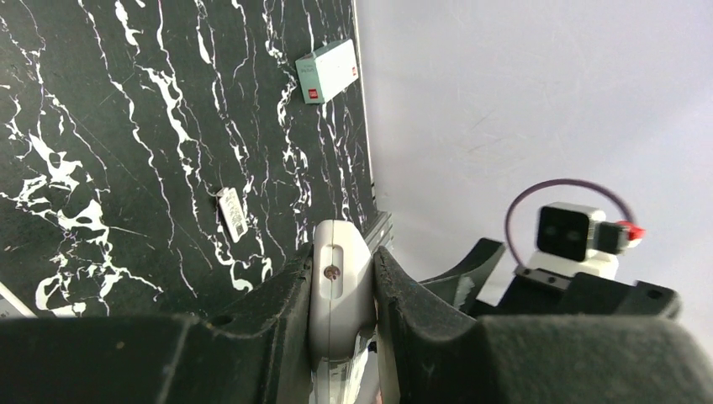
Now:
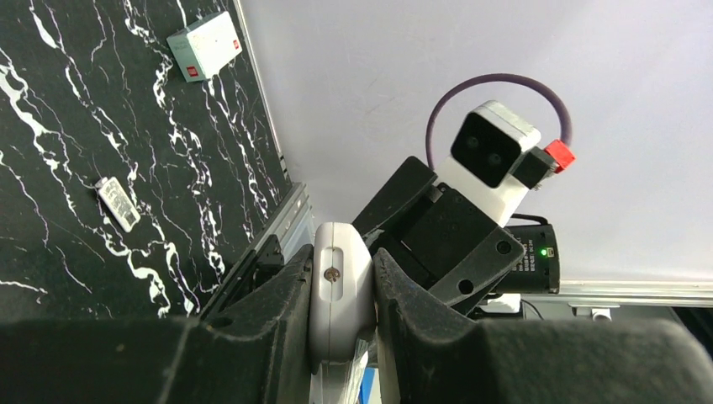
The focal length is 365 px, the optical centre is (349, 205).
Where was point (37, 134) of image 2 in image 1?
[181, 140]
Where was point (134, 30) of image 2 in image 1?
[271, 52]
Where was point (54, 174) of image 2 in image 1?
[187, 179]
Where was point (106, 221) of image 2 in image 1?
[219, 230]
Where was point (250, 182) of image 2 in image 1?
[344, 206]
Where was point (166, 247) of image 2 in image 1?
[264, 261]
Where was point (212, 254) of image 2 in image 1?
hidden
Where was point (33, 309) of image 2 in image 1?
[149, 306]
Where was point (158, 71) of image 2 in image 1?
[284, 91]
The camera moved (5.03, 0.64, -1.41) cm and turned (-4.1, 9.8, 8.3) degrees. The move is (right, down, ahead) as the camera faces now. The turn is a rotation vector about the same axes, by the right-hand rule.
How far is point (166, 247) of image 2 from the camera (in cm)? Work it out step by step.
In image 1: (264, 261)
Lens distortion: small
Corrected for the turn = (264, 261) rotated by (4.1, -9.8, -8.3) degrees = (204, 254)
Disparity in x = 204 - 166 = 38 px
Pixels from centre = 204 - 349 = -145 px
Depth = (focal length · move right - pixels from centre · move ahead) / disparity = (365 · 5.03 - (-145) · (-1.41)) / 38 = (1835.95 - 204.45) / 38 = 1631.5 / 38 = 42.9 cm
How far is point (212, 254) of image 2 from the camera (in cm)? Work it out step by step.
In image 1: hidden, so can't triangulate
Depth by eye ≈ 50.3 cm
